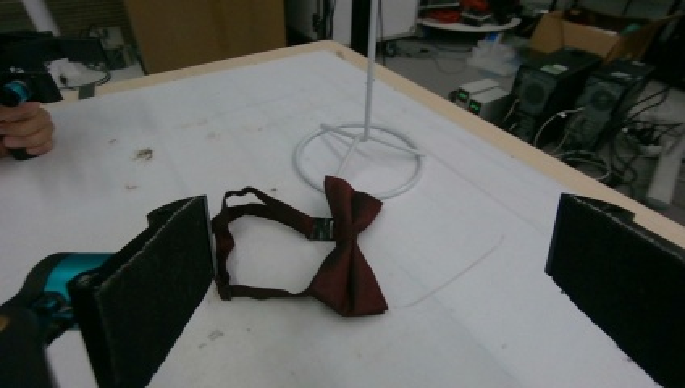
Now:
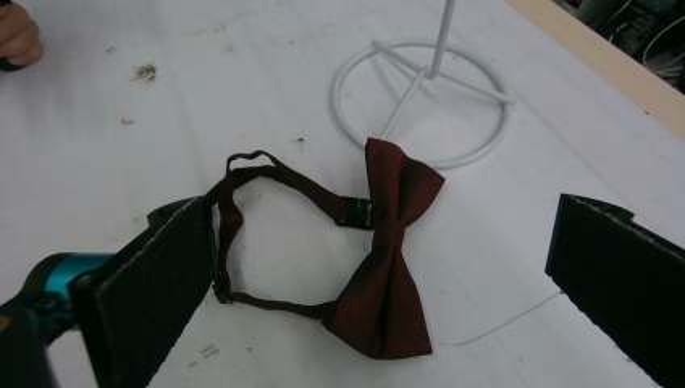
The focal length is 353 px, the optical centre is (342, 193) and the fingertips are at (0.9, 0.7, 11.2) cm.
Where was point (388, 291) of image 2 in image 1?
[351, 271]
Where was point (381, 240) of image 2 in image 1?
[341, 237]
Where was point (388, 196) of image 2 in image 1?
[344, 211]
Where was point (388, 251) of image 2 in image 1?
[348, 243]
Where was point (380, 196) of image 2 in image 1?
[338, 211]
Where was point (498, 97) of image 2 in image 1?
[413, 152]
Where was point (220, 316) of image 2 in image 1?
[221, 309]
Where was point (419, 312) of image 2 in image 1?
[375, 283]
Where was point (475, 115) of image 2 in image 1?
[399, 165]
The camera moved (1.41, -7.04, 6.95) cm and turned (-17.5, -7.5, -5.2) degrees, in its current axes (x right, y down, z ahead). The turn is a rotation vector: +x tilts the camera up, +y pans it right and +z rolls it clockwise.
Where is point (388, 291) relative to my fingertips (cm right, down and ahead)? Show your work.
Match in image 1: (351, 271)
Lens distortion: small
Corrected for the turn = (351, 271) rotated by (17.5, 7.5, 5.2) degrees = (395, 165)
Shift in y = 165 - 291 = -126 px
Pixels from centre = 165 - 193 = -28 px
Depth = (focal length * move down - pixels from centre * move ahead) / shift = (353 * (-7.04) - (-28) * 6.95) / (-126) = (-2485.12 - (-194.6)) / (-126) = -2290.52 / (-126) = 18.2 cm
Right of the camera = (x - centre x) * depth / focal length = (388 - 342) * 18.2 / 353 = 2.4 cm
Down from the camera = (y - centre y) * depth / focal length = (291 - 193) * 18.2 / 353 = 5.1 cm
From the fingertips = (right, down, depth) - fingertips = (2.4, 5.1, 18.2) - (0.9, 0.7, 11.2) = (1.5, 4.4, 7.0) cm
Is that point where the fingertips would close? no
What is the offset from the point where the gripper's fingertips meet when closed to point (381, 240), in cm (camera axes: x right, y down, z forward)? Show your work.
Match in image 1: (341, 237)
Lens distortion: small
Corrected for the turn = (341, 237) rotated by (17.5, 7.5, 5.2) degrees = (389, 130)
Shift in y = 130 - 240 = -110 px
Pixels from centre = 130 - 193 = -63 px
Depth = (focal length * move down - pixels from centre * move ahead) / shift = (353 * (-7.04) - (-63) * 6.95) / (-110) = (-2485.12 - (-437.85)) / (-110) = -2047.27 / (-110) = 18.6 cm
Right of the camera = (x - centre x) * depth / focal length = (381 - 342) * 18.6 / 353 = 2.1 cm
Down from the camera = (y - centre y) * depth / focal length = (240 - 193) * 18.6 / 353 = 2.5 cm
From the fingertips = (right, down, depth) - fingertips = (2.1, 2.5, 18.6) - (0.9, 0.7, 11.2) = (1.2, 1.8, 7.4) cm
Is that point where the fingertips would close? no
